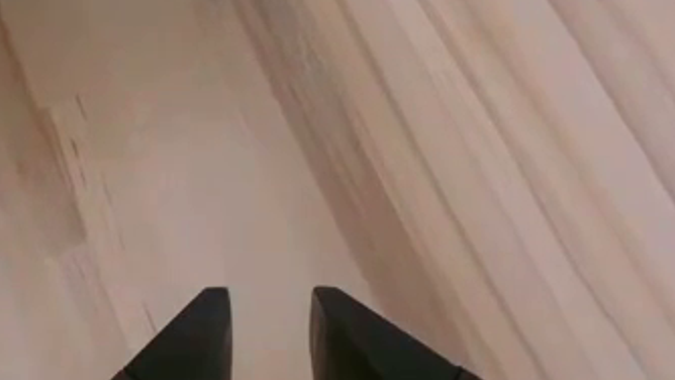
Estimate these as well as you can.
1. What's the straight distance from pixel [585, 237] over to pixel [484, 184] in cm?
5.0
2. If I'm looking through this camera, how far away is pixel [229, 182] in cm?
31.3
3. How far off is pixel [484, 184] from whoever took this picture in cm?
32.5
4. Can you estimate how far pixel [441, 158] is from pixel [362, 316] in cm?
23.7
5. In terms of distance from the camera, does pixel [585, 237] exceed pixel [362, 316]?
yes
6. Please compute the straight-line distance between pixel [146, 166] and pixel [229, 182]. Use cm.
4.2
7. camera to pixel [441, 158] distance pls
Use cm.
32.6
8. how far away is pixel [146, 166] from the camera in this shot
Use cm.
31.1
